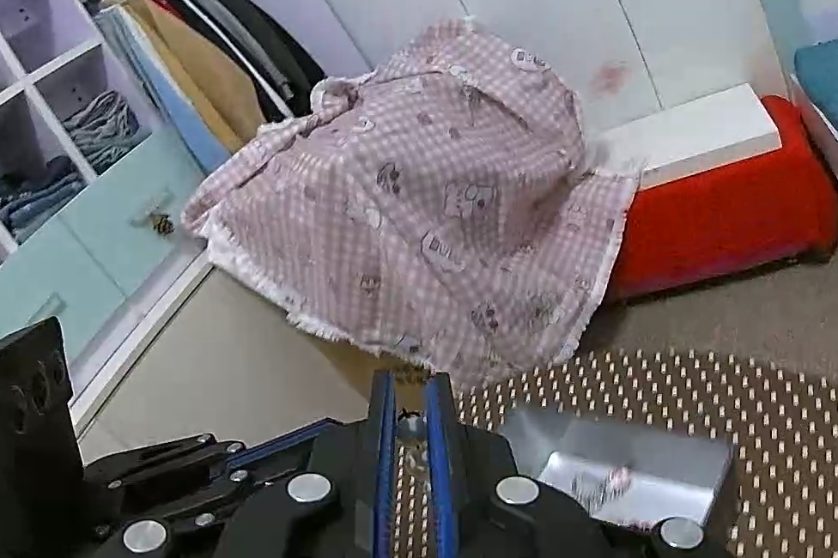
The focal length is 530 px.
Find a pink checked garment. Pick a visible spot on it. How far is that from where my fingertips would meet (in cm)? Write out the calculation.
Where the fingertips would meet: pixel (412, 401), depth ≈ 12.9 cm
Pink checked garment: pixel (430, 221), depth ≈ 93.4 cm
Ahead = object depth − fingertip depth = 93.4 − 12.9 = 80.5 cm
Right of the fingertips ≈ 3.9 cm
Down from the fingertips ≈ -9.7 cm
Distance = √(ahead² + right² + down²) = √(80.5² + 3.9² + (-9.7)²) = 81.2 cm
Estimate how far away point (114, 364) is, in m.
0.885
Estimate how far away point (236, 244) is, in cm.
108.9
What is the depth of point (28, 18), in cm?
104.4
